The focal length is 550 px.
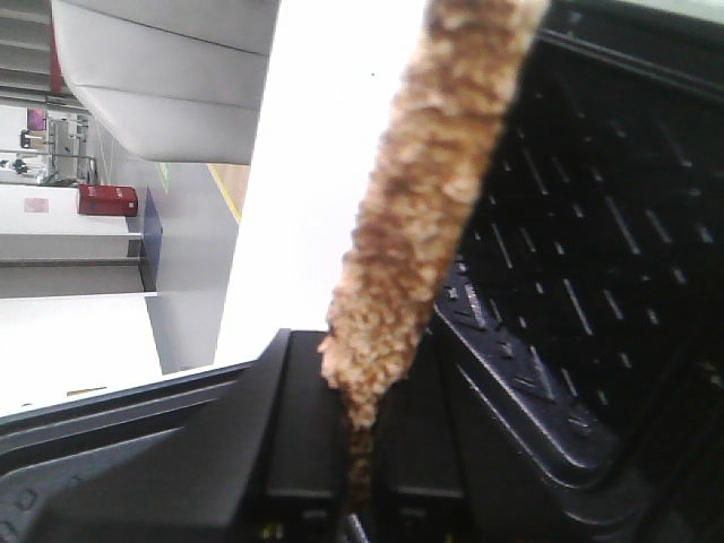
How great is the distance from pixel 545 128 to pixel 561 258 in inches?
1.55

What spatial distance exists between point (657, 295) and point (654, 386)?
0.022 meters

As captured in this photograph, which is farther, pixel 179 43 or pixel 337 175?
pixel 179 43

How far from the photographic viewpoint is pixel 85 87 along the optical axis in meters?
1.118

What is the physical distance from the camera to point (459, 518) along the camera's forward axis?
2.80 inches

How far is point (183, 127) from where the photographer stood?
3.803 ft

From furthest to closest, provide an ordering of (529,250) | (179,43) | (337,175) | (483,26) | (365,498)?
(179,43) → (337,175) → (529,250) → (365,498) → (483,26)

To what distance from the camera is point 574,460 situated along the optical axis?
0.154m

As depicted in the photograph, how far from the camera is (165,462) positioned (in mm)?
71

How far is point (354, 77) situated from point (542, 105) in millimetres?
232

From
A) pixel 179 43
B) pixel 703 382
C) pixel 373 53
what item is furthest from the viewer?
pixel 179 43

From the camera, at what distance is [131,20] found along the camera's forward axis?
1.108 metres

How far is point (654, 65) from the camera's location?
0.135 m

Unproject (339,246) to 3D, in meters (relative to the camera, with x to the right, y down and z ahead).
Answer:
(-0.016, 0.000, 0.394)

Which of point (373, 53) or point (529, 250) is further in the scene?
point (373, 53)

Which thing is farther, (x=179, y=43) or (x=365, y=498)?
(x=179, y=43)

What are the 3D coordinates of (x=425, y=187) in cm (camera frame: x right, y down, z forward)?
(0.9, -0.8, 7.9)

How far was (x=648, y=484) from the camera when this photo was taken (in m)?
0.135

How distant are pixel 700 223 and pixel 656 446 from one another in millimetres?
54

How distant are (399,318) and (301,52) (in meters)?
0.411

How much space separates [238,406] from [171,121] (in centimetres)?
116.8

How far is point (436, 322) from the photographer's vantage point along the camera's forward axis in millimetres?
209

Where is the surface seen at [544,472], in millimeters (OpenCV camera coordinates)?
(53, 65, 162)
